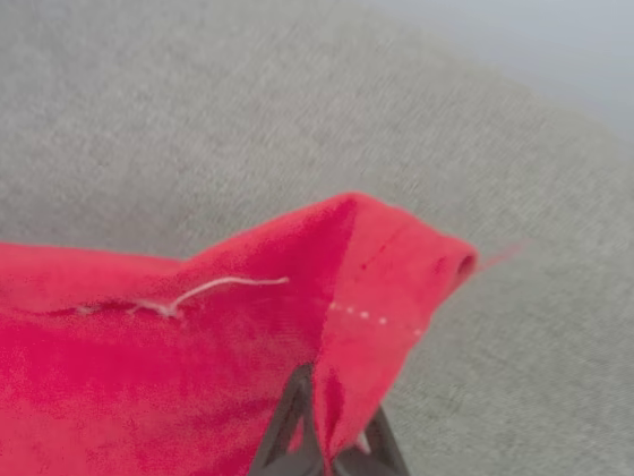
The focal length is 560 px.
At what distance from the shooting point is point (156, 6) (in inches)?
10.10

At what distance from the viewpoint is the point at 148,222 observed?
0.702 ft

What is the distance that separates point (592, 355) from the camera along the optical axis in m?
0.206

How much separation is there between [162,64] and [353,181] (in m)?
0.096

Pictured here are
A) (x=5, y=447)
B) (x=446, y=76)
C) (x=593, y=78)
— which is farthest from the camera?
(x=593, y=78)

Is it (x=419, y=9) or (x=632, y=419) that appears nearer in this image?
(x=632, y=419)

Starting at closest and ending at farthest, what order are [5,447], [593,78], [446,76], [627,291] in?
[5,447] < [627,291] < [446,76] < [593,78]

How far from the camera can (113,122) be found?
23.0cm

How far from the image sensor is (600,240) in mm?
225

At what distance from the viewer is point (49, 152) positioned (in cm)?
22.4

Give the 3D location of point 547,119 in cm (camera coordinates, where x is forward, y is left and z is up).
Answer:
(25.1, -10.1, 5.2)

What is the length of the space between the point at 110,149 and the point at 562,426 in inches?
7.86

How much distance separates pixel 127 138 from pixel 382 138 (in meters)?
0.103

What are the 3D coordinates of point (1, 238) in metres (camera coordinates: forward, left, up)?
(0.210, 0.118, 0.000)

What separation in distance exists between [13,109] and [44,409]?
0.124m

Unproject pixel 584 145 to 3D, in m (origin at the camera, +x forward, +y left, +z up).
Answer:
(0.246, -0.116, 0.040)

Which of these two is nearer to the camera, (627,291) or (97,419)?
(97,419)

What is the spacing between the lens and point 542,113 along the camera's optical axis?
252 mm

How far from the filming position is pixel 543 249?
0.221 m

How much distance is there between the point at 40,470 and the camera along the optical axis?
0.572 feet

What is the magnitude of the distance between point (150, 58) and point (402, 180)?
118 mm

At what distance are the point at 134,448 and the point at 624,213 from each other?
208 millimetres

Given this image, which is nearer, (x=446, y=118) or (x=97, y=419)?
(x=97, y=419)
